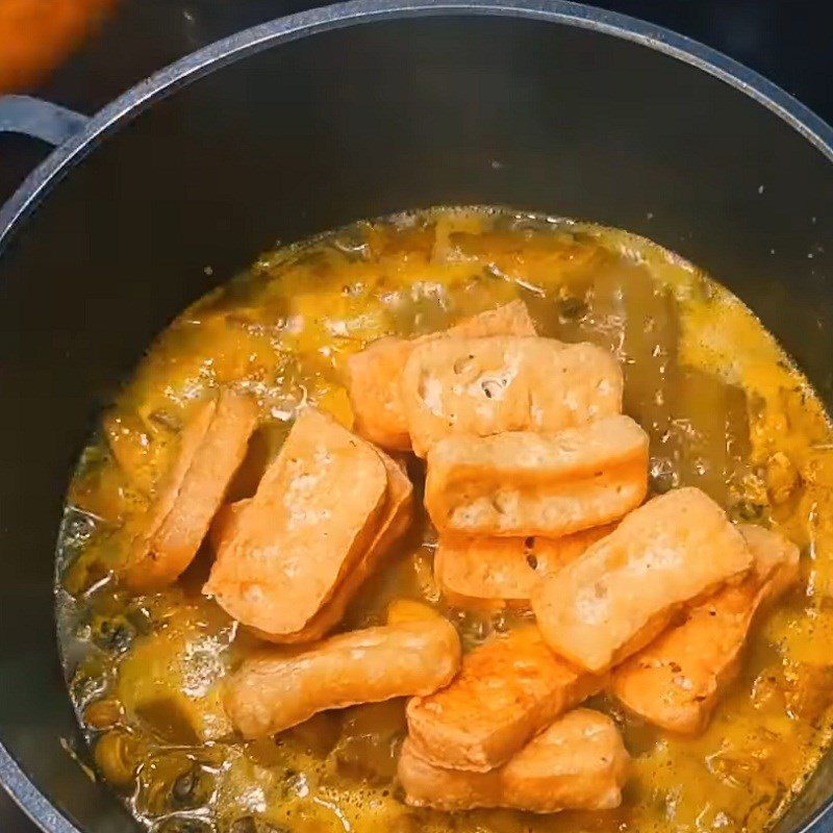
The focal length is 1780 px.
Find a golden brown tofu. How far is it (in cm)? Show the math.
Position in the image: (341, 675)
Edge pixels: (226, 706), (459, 644)
Apparent size = √((459 − 226)² + (706 − 644)²) = 241 px
Actual size ≈ 6.3 cm
Depth = focal length × actual size / apparent size = 1780 × 6.3 / 241 = 46.5 cm
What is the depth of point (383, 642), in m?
0.466
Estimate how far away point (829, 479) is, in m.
0.524
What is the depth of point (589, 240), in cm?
57.0
